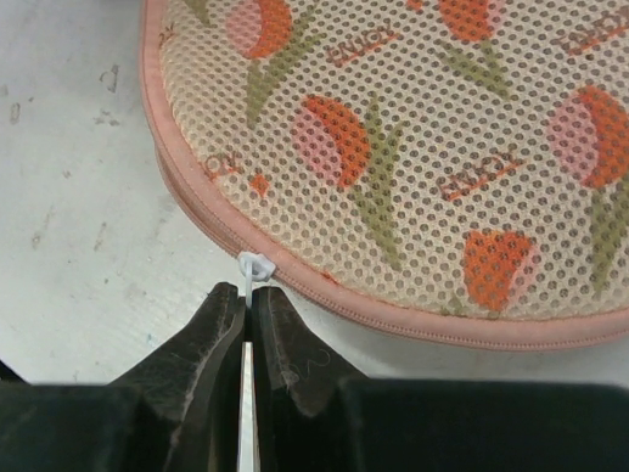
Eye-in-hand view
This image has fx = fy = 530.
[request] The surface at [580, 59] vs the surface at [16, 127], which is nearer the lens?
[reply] surface at [580, 59]
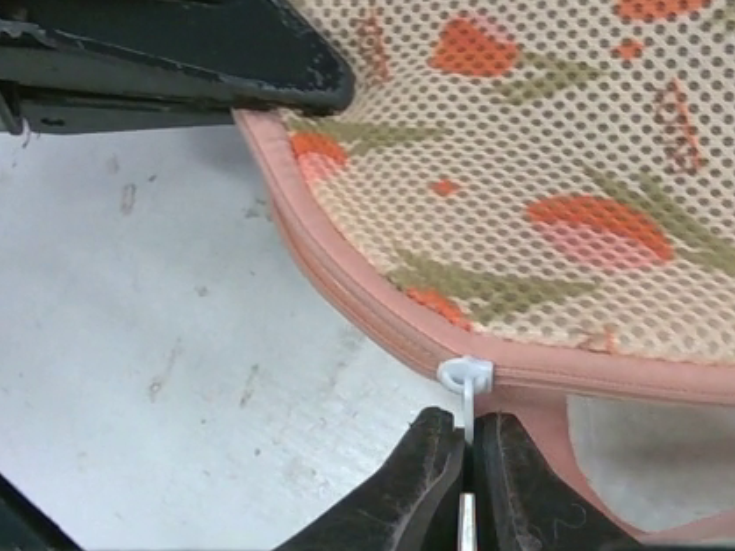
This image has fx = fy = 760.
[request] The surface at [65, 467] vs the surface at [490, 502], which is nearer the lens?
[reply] surface at [490, 502]
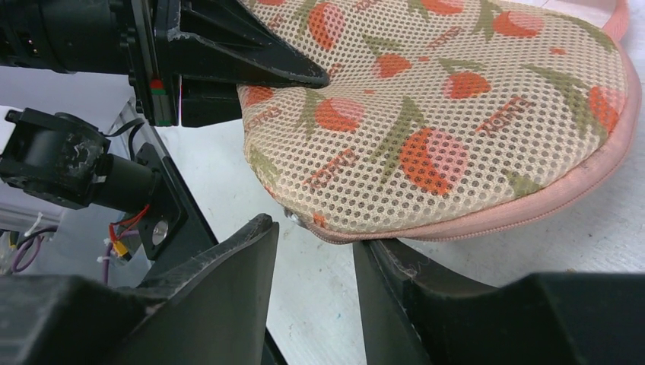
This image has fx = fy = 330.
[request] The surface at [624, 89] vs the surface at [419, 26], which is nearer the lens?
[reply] surface at [624, 89]
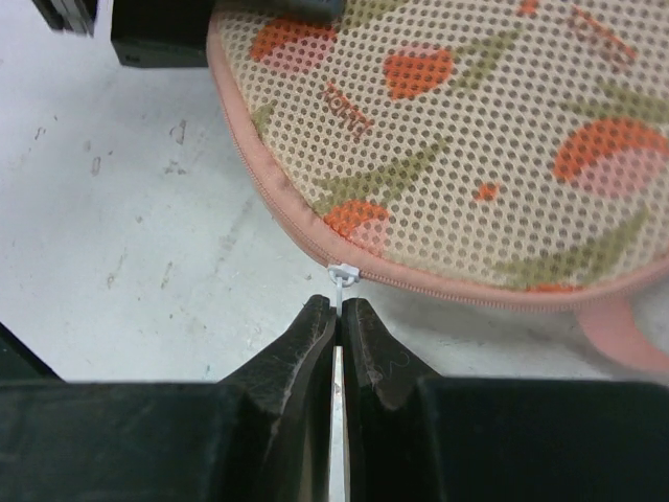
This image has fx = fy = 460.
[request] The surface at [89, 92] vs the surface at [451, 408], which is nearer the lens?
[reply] surface at [451, 408]
